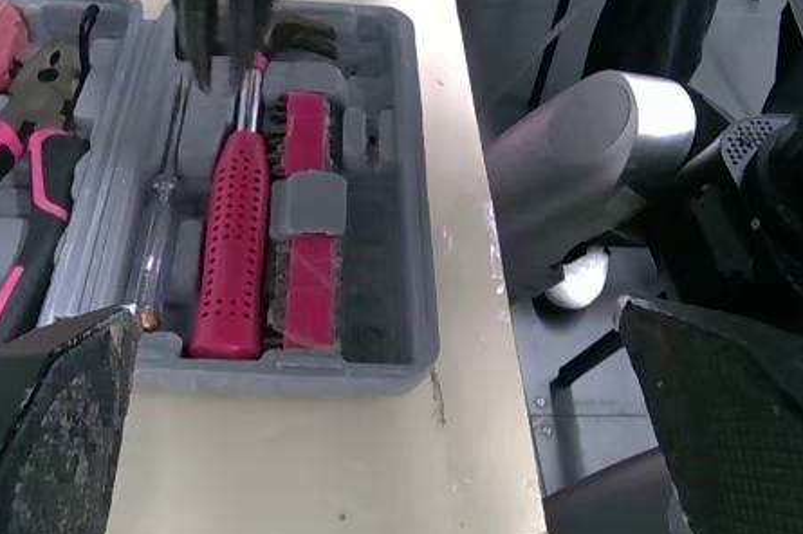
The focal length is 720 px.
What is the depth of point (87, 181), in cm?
26.5
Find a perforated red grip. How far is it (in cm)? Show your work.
Position in the image: (228, 327)
Endpoints: (206, 244), (264, 247)
Span in pixels = sqrt((264 - 206)**2 + (247 - 244)**2) = 58 px
Physical span ~ 2.0 cm
Depth = focal length * physical span / span in pixels = 720 * 2.0 / 58 = 24.8 cm
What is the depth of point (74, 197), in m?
0.267
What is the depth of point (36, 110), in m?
0.289
